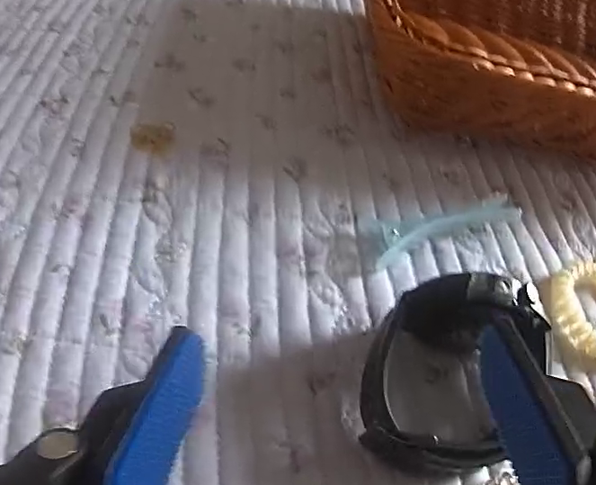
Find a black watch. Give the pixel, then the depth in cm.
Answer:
(436, 375), 18.7 cm

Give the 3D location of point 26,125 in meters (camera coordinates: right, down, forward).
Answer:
(-0.127, -0.051, 0.232)

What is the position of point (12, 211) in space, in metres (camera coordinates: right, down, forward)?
(-0.113, -0.010, 0.199)

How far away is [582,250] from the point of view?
247mm

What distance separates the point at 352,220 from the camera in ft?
0.759

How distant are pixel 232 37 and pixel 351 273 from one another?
17.7 cm

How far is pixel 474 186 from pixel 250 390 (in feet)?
0.507

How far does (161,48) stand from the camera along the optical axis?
290 mm

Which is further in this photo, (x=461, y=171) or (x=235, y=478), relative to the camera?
(x=461, y=171)

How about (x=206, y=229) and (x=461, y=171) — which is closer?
(x=206, y=229)

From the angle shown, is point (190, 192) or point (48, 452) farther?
point (190, 192)

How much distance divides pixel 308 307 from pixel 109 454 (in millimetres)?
125

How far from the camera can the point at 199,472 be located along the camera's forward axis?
0.498 feet

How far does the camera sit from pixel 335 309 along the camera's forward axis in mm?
199

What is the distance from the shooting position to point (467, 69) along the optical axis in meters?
0.218

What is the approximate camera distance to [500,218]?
0.243 metres

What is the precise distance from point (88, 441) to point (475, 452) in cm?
11.1

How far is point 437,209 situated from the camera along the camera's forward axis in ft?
0.805
